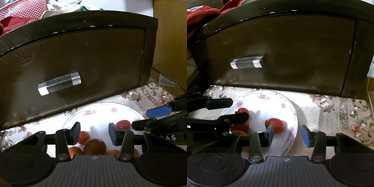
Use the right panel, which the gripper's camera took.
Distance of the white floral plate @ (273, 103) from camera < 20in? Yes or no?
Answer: Yes
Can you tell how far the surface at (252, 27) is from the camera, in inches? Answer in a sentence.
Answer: It's about 7.0in away.
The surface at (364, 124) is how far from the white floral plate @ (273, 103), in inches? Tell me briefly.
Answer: Around 8.3in.
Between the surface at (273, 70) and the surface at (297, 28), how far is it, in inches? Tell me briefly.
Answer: Estimated: 4.4in.
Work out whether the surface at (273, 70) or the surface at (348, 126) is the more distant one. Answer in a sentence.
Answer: The surface at (273, 70) is the more distant one.
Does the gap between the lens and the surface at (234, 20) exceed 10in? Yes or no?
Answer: No
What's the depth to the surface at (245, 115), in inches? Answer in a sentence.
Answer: The surface at (245, 115) sits about 6.8in away.
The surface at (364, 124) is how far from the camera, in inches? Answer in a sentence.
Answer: The camera is 6.5in from the surface at (364, 124).
